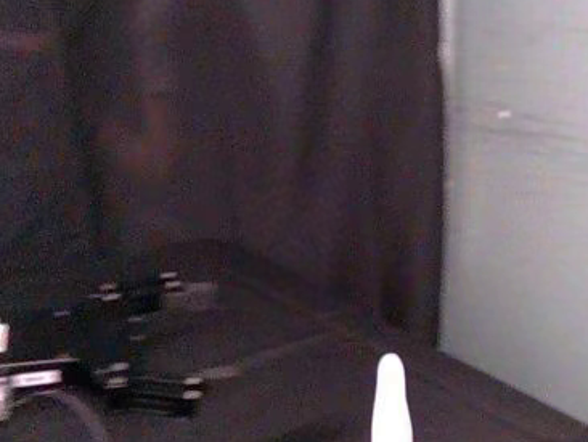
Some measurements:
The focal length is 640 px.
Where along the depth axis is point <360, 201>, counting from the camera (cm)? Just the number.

93.1

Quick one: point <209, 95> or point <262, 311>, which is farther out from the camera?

point <209, 95>

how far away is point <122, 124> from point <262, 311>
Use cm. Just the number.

31.1

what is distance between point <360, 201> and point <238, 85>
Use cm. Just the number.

24.1

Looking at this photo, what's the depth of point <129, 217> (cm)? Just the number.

86.1

